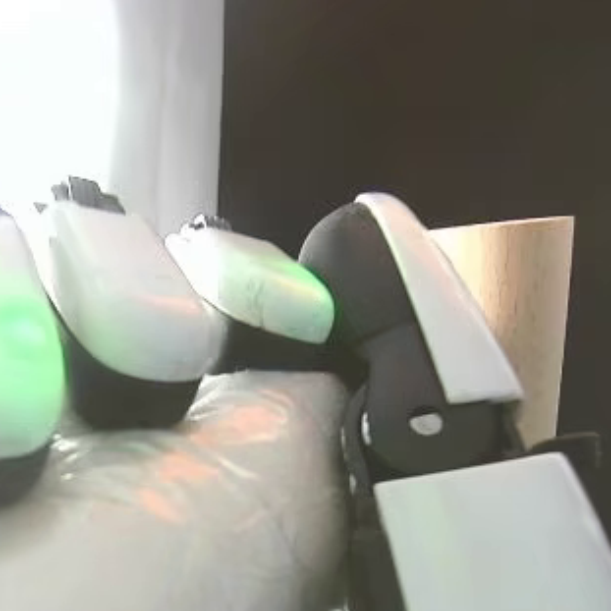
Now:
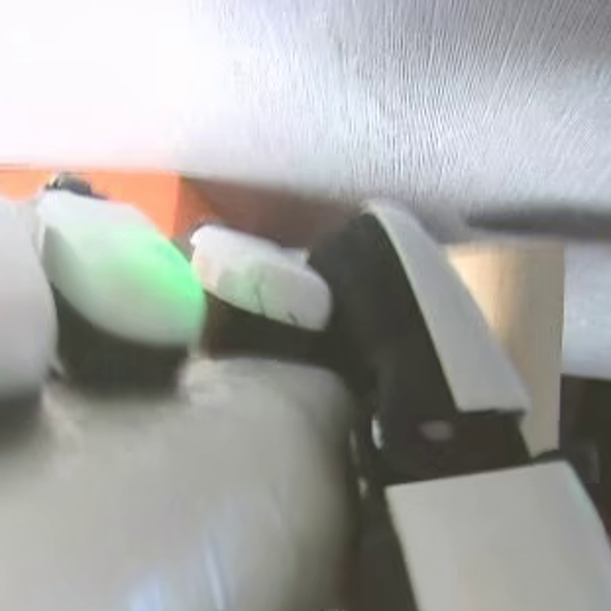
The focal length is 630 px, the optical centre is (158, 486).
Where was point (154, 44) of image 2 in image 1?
out of view
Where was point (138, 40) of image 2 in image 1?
out of view
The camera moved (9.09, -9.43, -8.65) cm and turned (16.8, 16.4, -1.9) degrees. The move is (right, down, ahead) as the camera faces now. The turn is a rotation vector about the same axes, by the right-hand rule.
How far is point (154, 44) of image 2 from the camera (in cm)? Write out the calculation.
Match in image 1: out of view, so can't triangulate
Estimated depth ≈ 10.7 cm
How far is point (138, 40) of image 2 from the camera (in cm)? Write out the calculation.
Match in image 1: out of view, so can't triangulate
Estimated depth ≈ 10.7 cm
